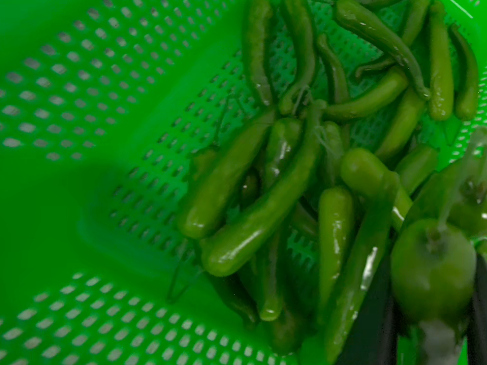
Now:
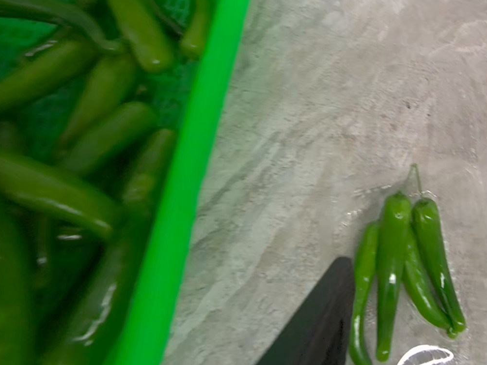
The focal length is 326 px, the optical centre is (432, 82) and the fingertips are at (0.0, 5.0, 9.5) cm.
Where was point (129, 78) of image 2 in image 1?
[418, 118]
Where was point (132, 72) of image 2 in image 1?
[421, 114]
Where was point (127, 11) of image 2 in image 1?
[441, 67]
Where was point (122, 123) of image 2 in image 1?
[426, 163]
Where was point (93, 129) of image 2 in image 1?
[405, 157]
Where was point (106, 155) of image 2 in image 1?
[416, 186]
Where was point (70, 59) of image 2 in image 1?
[395, 91]
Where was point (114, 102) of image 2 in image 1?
[408, 135]
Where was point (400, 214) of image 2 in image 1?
out of view
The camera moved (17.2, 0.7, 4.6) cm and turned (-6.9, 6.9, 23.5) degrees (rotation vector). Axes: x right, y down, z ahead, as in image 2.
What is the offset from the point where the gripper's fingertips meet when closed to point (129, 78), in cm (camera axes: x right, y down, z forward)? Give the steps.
Match in image 1: (418, 118)
Lens distortion: small
With the camera's turn undone = (418, 118) rotated by (6.9, -6.9, -23.5) degrees = (387, 90)
Disparity in x = 387 - 129 = 258 px
Pixels from centre = 387 - 432 = -45 px
Depth = (focal length * move right - pixels from centre * move ahead) / disparity = (326 * 17.2 - (-45) * 4.6) / 258 = (5607.2 - (-207)) / 258 = 5814.2 / 258 = 22.5 cm
Right of the camera = (x - centre x) * depth / focal length = (129 - 432) * 22.5 / 326 = -20.9 cm
Down from the camera = (y - centre y) * depth / focal length = (78 - 82) * 22.5 / 326 = -0.3 cm
From the fingertips = (right, down, depth) - fingertips = (-20.9, -0.3, 22.5) - (0.0, 5.0, 9.5) = (-20.9, -5.3, 13.0) cm
If I closed now, would that point be between the fingertips? no
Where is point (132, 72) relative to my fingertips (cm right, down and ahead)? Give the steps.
Match in image 1: (421, 114)
Lens distortion: small
With the camera's turn undone = (421, 114) rotated by (6.9, -6.9, -23.5) degrees = (388, 86)
Disparity in x = 388 - 132 = 256 px
Pixels from centre = 388 - 432 = -44 px
Depth = (focal length * move right - pixels from centre * move ahead) / disparity = (326 * 17.2 - (-44) * 4.6) / 256 = (5607.2 - (-202.4)) / 256 = 5809.6 / 256 = 22.7 cm
Right of the camera = (x - centre x) * depth / focal length = (132 - 432) * 22.7 / 326 = -20.9 cm
Down from the camera = (y - centre y) * depth / focal length = (72 - 82) * 22.7 / 326 = -0.7 cm
From the fingertips = (right, down, depth) - fingertips = (-20.9, -0.7, 22.7) - (0.0, 5.0, 9.5) = (-20.9, -5.7, 13.2) cm
If I closed now, would that point be between the fingertips? no
